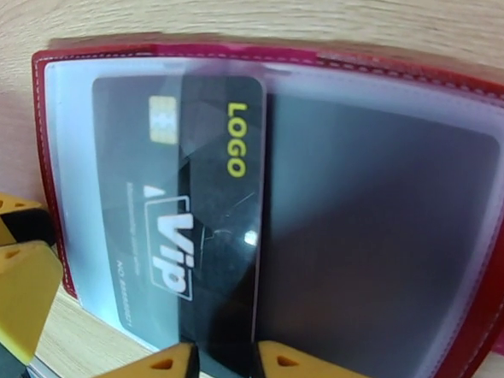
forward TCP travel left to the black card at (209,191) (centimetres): 1.8
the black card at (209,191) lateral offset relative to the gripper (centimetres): left by 0.5
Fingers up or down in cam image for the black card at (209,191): up
